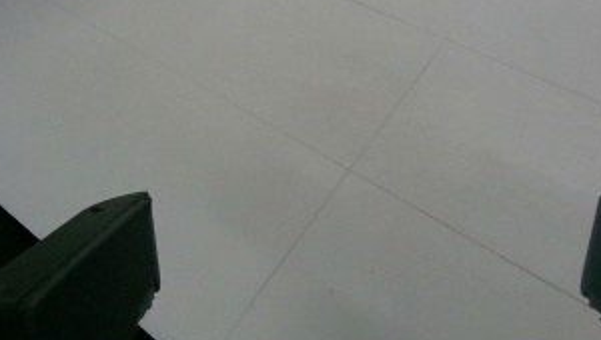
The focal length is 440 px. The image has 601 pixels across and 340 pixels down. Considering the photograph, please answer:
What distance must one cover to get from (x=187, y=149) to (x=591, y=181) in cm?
19.3

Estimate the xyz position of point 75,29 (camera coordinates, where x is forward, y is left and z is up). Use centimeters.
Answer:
(28.0, 13.9, 8.7)

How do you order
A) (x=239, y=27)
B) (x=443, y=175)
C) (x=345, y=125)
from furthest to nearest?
(x=239, y=27), (x=345, y=125), (x=443, y=175)

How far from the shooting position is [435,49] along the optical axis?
0.756ft

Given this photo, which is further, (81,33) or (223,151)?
(81,33)

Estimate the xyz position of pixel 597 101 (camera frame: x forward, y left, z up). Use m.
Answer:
(0.202, -0.144, 0.033)

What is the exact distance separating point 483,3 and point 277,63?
0.120 m

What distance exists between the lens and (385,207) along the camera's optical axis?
196 mm

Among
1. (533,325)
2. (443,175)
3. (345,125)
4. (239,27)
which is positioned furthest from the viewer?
(239,27)

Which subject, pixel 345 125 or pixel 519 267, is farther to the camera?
pixel 345 125

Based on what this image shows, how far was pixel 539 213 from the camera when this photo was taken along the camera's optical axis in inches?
7.21

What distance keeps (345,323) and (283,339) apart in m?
0.027

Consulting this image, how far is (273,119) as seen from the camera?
0.227 m

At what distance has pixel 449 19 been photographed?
238 mm

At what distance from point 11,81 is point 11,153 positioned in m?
0.052

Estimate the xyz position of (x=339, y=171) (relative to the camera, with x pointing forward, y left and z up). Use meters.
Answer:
(0.208, -0.019, -0.001)

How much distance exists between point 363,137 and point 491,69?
0.076 m

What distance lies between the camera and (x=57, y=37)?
27.9 cm

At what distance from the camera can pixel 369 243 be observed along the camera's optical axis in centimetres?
19.0

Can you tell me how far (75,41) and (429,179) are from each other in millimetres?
226

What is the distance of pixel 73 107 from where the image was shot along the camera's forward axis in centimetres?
25.2

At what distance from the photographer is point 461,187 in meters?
0.194

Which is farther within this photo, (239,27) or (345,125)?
(239,27)
